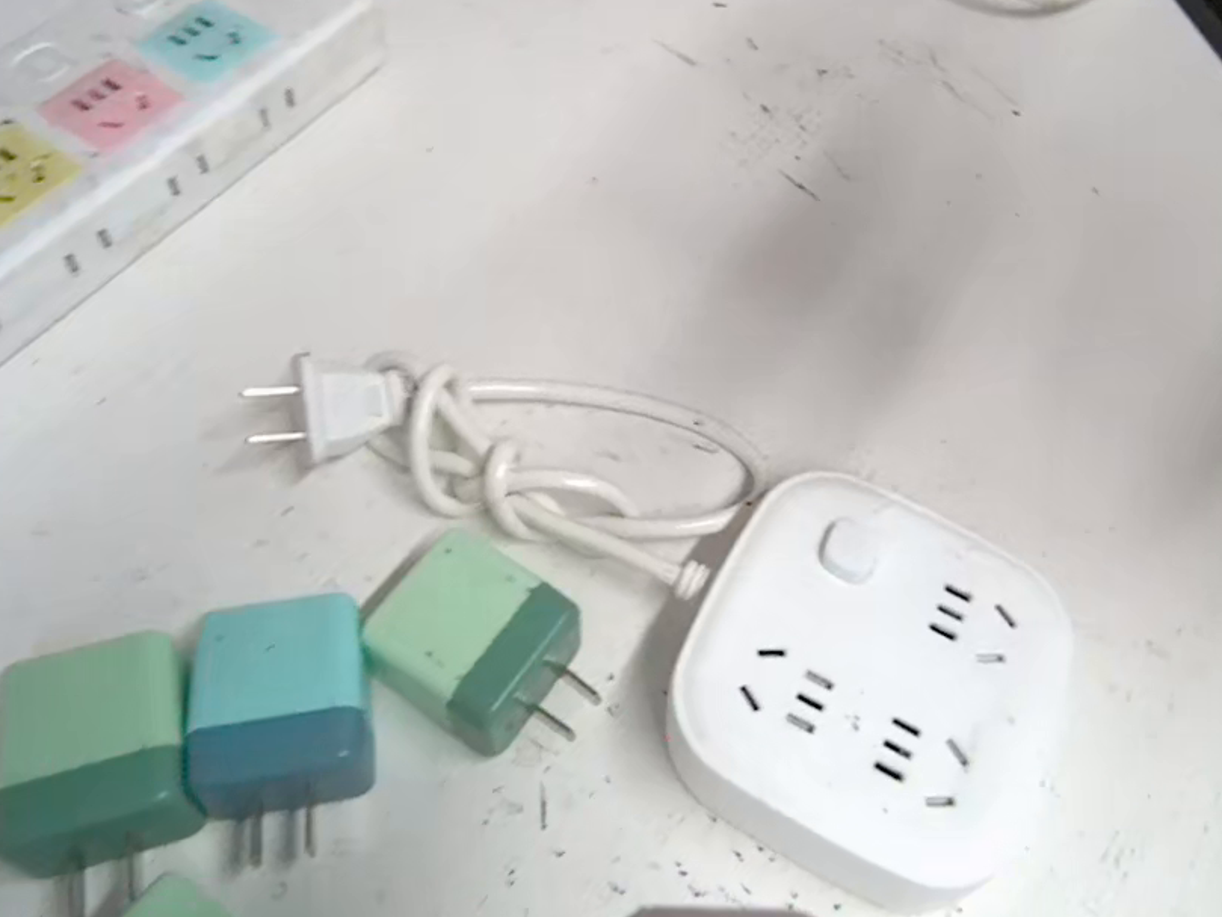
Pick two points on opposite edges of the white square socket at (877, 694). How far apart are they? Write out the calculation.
Real size: about 10.0 cm
Endpoints: (701, 601), (1045, 784)
Size in the image = sqrt((1045 - 701)^2 + (784 - 601)^2) = 390 px
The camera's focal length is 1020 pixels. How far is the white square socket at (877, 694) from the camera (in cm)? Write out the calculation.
Depth = focal length * real size / size in the image = 1020 * 10.0 / 390 = 26.2 cm
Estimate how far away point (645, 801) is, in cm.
27.9
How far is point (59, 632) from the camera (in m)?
0.284
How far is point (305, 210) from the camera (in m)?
0.372
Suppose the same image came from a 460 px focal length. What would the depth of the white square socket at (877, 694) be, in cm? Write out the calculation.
Depth = focal length * real size / size in the image = 460 * 10.0 / 390 = 11.8 cm
